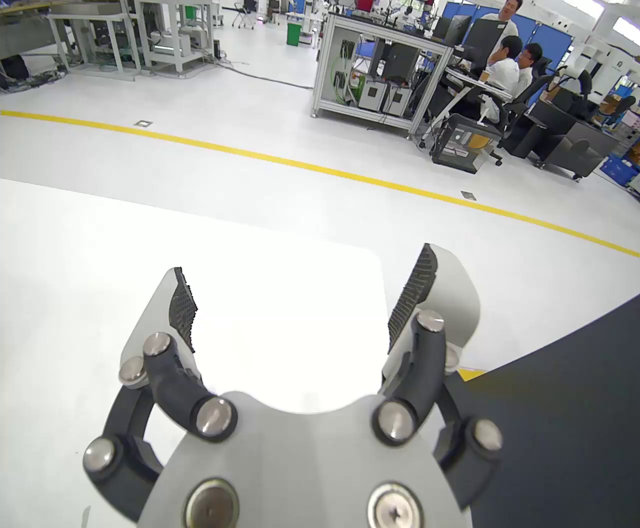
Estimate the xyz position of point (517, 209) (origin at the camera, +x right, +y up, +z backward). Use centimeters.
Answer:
(189.0, 44.0, -207.1)

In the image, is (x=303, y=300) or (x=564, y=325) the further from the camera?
(x=564, y=325)

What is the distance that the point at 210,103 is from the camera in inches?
95.77

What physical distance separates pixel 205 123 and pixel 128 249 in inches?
87.42

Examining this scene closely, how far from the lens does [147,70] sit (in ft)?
9.149

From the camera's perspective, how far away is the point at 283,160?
1914 millimetres

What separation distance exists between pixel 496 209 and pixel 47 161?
136.84 inches

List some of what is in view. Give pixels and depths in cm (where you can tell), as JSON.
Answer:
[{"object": "white table", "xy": [100, 250], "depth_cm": 37.6}, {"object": "floor", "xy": [250, 89], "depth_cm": 285.7}, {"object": "dark panel", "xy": [575, 399]}]

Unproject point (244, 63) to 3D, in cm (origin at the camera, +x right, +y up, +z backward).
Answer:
(-102.0, 301.3, -357.2)

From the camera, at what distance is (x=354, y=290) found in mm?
398

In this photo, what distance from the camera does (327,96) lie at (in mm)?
2458

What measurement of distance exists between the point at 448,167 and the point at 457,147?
200 millimetres

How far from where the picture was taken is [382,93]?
2.355 m

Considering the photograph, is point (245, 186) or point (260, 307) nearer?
point (260, 307)

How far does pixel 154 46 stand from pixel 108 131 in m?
1.808

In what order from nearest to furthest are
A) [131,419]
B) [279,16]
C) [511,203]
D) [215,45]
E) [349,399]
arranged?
[131,419] < [349,399] < [511,203] < [215,45] < [279,16]

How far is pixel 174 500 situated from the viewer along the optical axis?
45 millimetres

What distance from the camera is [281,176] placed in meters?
1.767
